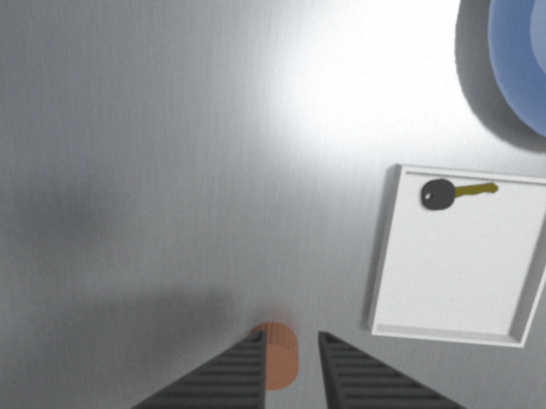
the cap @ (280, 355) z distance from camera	22.5 centimeters.
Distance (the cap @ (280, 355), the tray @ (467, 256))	14.0 centimeters.
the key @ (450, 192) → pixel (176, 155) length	17.3 centimeters.
